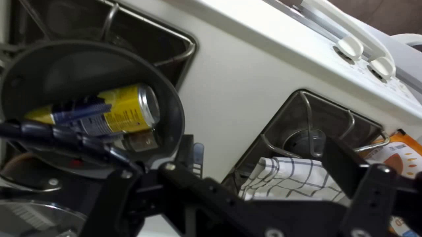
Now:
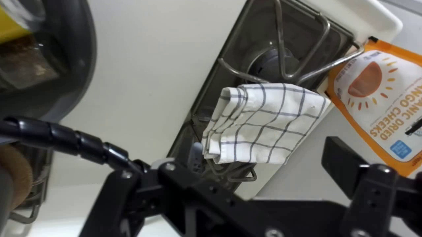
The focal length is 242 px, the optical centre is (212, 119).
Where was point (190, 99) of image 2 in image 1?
[235, 158]
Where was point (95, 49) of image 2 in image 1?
[181, 133]
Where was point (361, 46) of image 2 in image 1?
[387, 138]
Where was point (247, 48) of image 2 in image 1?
[285, 128]
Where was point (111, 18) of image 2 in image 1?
[192, 105]
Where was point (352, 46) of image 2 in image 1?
[380, 136]
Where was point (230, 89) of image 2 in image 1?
[266, 159]
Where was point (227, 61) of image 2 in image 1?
[267, 137]
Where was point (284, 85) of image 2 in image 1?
[311, 162]
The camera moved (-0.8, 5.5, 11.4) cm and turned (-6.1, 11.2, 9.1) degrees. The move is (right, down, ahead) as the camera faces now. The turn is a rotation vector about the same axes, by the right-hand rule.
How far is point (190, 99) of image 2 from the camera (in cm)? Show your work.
Same point in image 1: (235, 158)
Lens distortion: small
Corrected for the turn = (235, 158) rotated by (6.1, -11.2, -9.1) degrees = (191, 132)
Disparity in y = 132 - 99 = 33 px
Pixels from centre = 132 - 119 = 13 px
Depth = (focal length × move down - pixels from centre × move ahead) / disparity = (242 × 5.5 - 13 × 11.4) / 33 = (1331 - 148.2) / 33 = 1182.8 / 33 = 35.8 cm
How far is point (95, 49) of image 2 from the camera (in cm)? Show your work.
Same point in image 1: (181, 133)
Lens distortion: small
Corrected for the turn = (181, 133) rotated by (6.1, -11.2, -9.1) degrees = (132, 116)
Disparity in y = 116 - 49 = 67 px
Pixels from centre = 116 - 119 = -3 px
Depth = (focal length × move down - pixels from centre × move ahead) / disparity = (242 × 5.5 - (-3) × 11.4) / 67 = (1331 - (-34.2)) / 67 = 1365.2 / 67 = 20.4 cm
